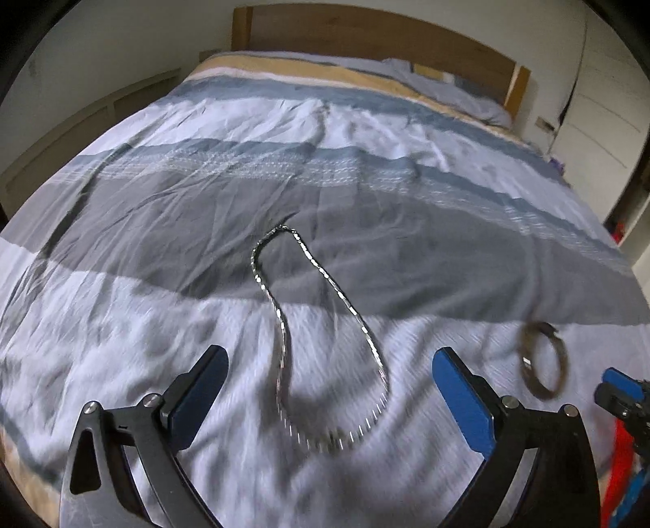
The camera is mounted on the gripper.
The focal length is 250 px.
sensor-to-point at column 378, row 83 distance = 814 millimeters
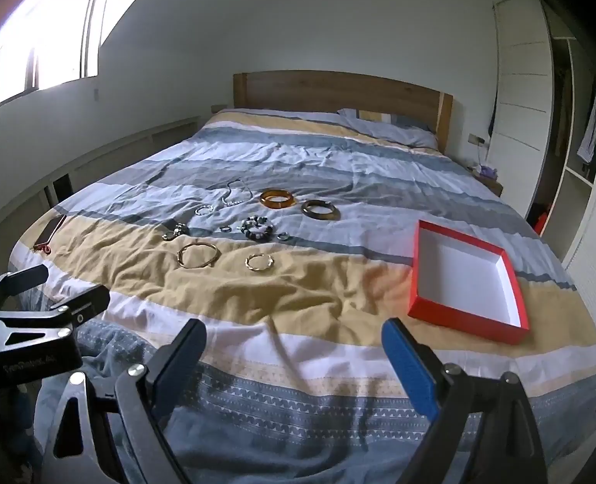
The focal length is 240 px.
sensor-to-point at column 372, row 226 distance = 454 millimeters
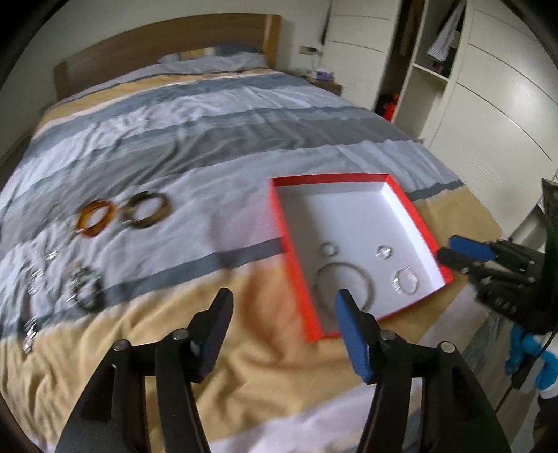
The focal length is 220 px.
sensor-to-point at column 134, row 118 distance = 510 millimeters
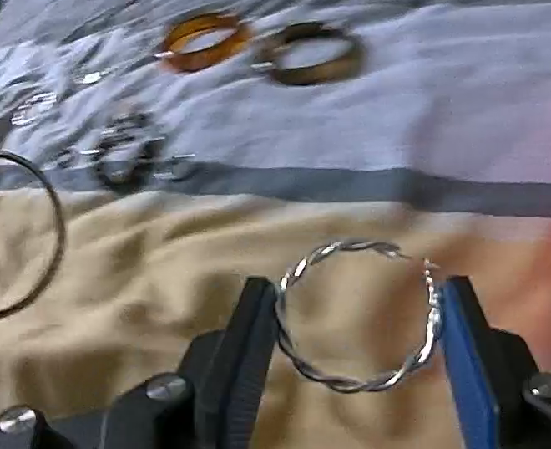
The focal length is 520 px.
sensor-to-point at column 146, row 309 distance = 239 millimeters
